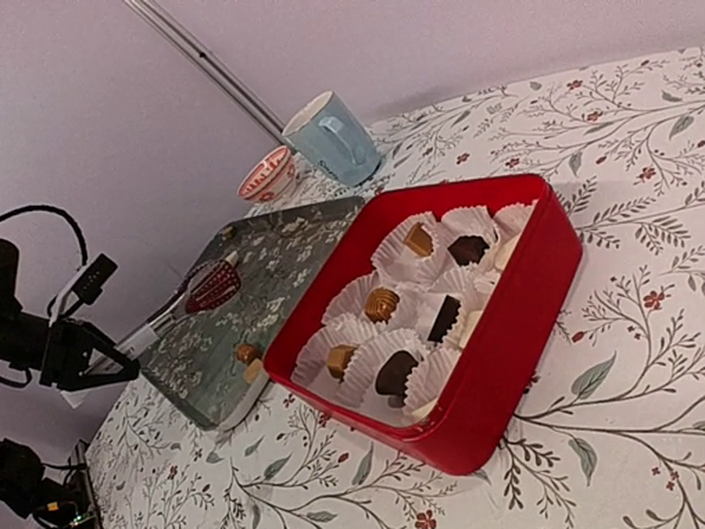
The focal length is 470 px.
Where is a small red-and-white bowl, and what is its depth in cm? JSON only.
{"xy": [269, 181], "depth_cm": 70.2}
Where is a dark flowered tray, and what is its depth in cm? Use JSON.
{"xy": [282, 246], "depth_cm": 61.5}
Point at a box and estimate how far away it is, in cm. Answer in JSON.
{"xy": [457, 438], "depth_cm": 22.9}
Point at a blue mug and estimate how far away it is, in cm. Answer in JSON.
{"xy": [325, 131], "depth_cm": 50.7}
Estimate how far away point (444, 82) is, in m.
0.562
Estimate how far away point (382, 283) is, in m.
0.372
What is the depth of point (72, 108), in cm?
70.2
